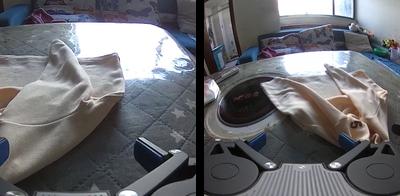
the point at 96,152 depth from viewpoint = 21.1 cm
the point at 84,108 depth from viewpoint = 23.0 cm
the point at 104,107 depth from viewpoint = 23.7 cm
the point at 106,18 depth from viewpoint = 174.3 cm
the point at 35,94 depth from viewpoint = 24.0 cm
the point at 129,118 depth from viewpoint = 25.8 cm
